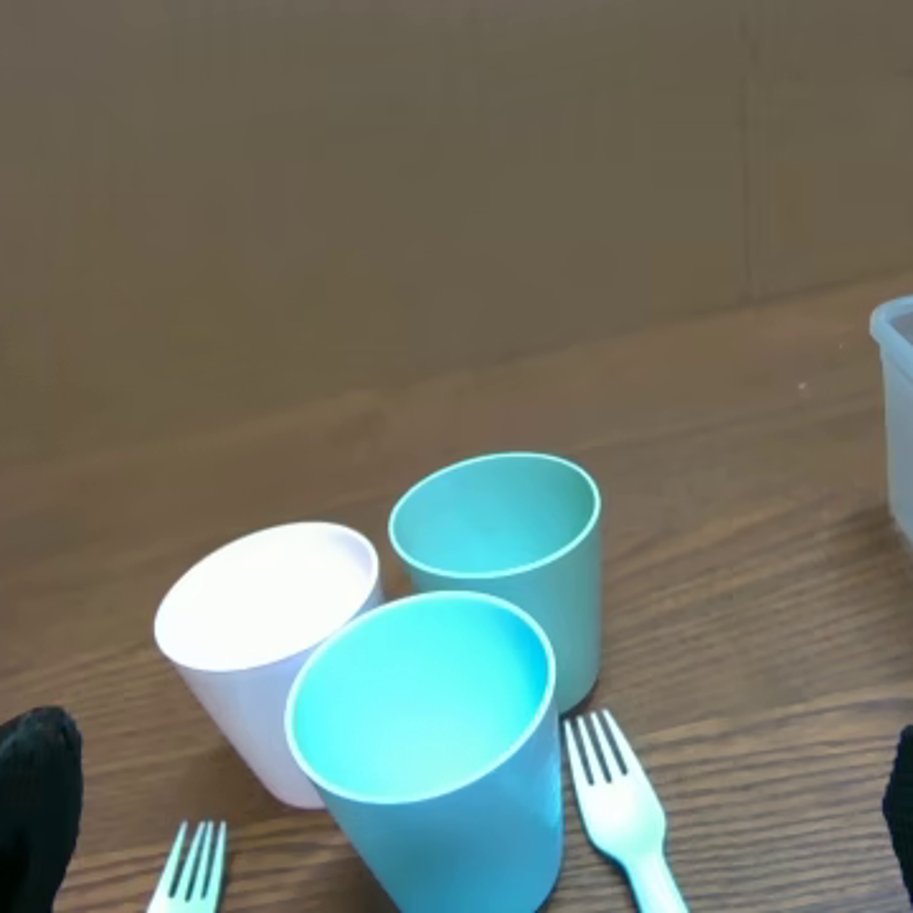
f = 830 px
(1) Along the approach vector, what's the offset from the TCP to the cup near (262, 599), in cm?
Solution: 17.8 centimetres.
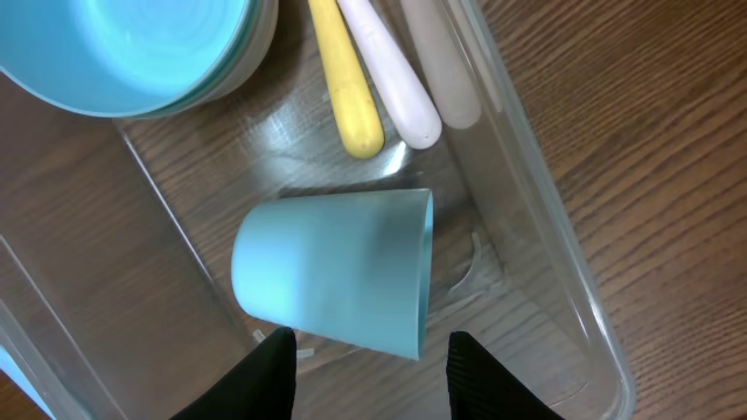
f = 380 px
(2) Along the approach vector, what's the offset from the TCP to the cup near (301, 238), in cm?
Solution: 6.2 centimetres.
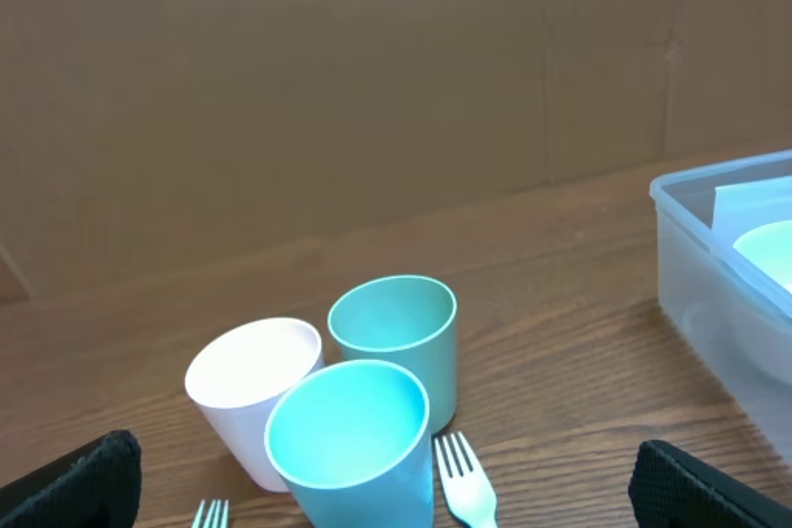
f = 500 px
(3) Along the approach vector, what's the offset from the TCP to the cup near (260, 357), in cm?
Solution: 18.0 centimetres.
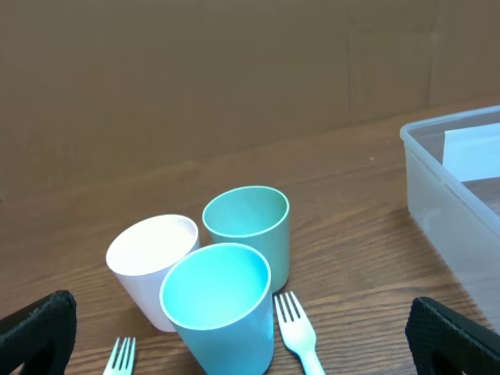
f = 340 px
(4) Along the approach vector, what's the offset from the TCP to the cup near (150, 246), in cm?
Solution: 17.7 centimetres.
